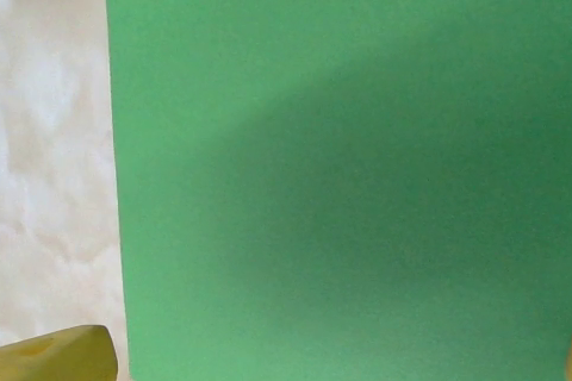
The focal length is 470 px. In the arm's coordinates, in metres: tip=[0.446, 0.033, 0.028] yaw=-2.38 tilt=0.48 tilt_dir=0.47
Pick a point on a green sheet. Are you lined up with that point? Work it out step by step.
Green sheet: pixel (420, 110)
Going straight down, the gripper lands at: (377, 305)
Offset right in the image ≈ 0.009 m
Offset up in the image ≈ 0.045 m
Image right, in the arm's axes = (cos(yaw), sin(yaw)) = (cos(-2.38), sin(-2.38)) = (-0.724, -0.690)
Image up, in the arm's axes = (-sin(yaw), cos(yaw)) = (0.690, -0.724)
Move = offset right × image right + offset up × image up = 0.009 × (-0.724, -0.690) + 0.045 × (0.690, -0.724) = (0.025, -0.039) m
New position = tip + move = (0.446, 0.033) + (0.025, -0.039) = (0.471, -0.006) m
Length of the move = √(0.025² + (-0.039)²) = 0.046 m
Lined up (within 0.02 m)? 0.046 ≥ 0.02, so no
